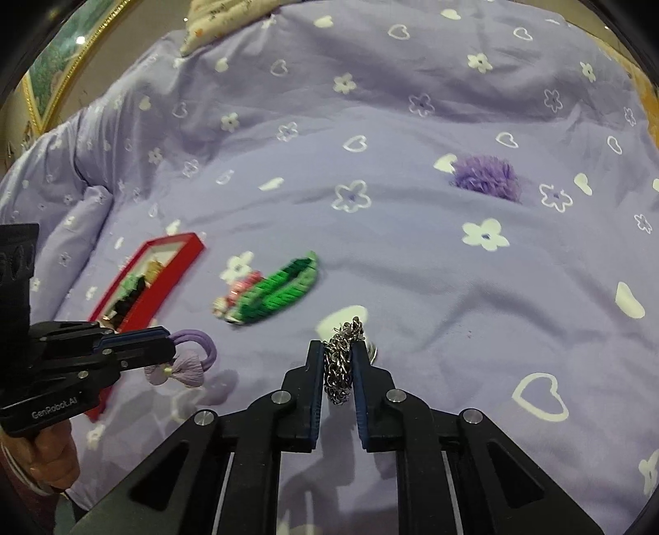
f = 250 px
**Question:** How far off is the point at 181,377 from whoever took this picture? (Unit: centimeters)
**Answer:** roughly 14.0 cm

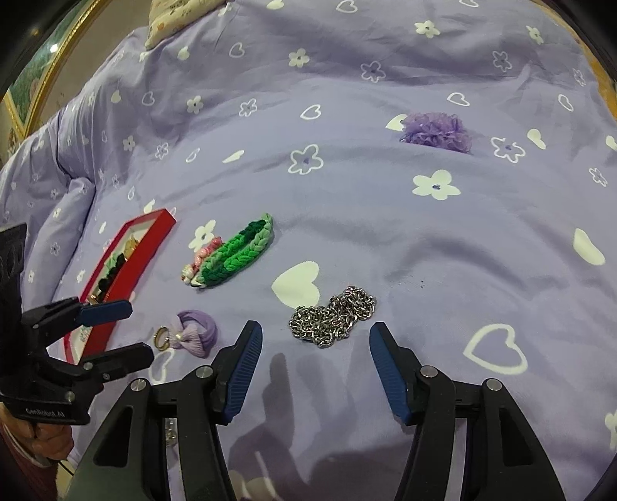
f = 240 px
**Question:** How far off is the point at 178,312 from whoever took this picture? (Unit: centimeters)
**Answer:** roughly 19.5 cm

